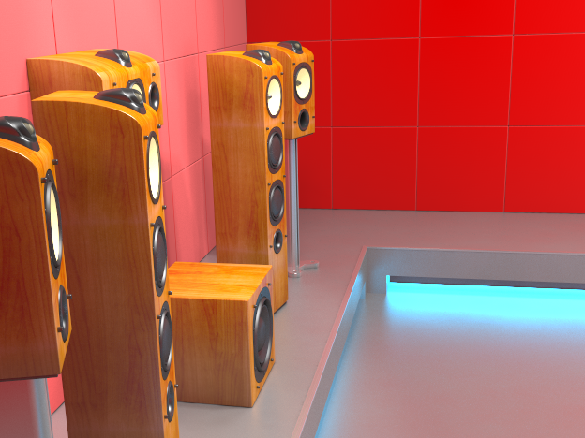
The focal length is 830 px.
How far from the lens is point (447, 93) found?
15.8ft

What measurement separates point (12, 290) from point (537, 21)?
13.0 ft

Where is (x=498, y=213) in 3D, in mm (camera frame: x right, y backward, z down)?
(1185, -4902, -27)

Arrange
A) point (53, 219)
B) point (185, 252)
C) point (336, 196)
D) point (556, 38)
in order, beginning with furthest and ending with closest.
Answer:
1. point (336, 196)
2. point (556, 38)
3. point (185, 252)
4. point (53, 219)

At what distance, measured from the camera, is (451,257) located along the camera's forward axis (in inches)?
167

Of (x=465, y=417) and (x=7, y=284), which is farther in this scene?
(x=465, y=417)

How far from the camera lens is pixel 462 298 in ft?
14.0

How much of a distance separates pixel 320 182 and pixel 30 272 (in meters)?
3.85

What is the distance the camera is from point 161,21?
3.49 m

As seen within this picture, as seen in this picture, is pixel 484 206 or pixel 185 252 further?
pixel 484 206

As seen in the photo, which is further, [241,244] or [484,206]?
[484,206]

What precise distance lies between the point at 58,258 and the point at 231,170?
186cm

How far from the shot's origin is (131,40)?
3161mm

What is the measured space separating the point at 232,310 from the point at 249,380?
23cm

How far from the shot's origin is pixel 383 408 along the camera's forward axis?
3105mm

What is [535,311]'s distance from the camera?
13.3 ft

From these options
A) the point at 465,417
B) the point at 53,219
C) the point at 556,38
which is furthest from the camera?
the point at 556,38

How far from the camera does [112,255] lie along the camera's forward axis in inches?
70.6

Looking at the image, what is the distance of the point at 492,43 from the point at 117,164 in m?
3.42

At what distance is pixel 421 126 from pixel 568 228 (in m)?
1.00

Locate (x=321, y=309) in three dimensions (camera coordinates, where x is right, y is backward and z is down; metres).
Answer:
(0.12, -3.43, 0.37)

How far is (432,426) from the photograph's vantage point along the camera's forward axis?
9.75 ft

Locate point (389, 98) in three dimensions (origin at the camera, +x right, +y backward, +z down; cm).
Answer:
(56, -488, -69)
